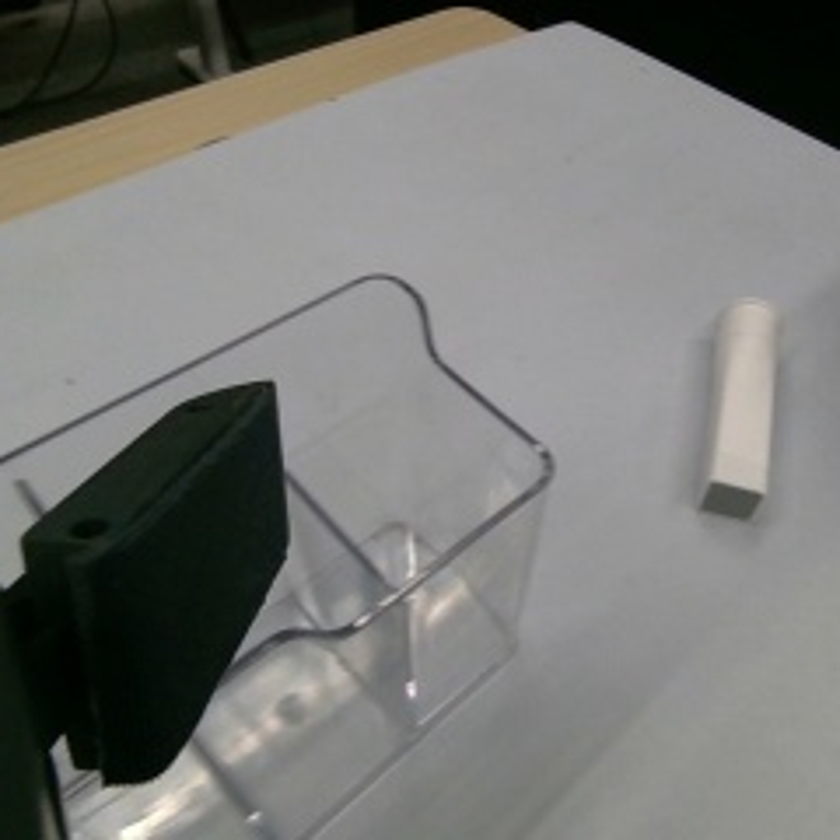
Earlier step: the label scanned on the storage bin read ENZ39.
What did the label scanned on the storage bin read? ENZ39
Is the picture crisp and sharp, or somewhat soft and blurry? Somewhat soft and blurry
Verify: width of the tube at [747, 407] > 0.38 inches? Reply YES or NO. YES.
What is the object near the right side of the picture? It is a slim, whitish, elongated object with a squared-off near end.
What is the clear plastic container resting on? The clear plastic container is resting on a light grey tabletop surface.
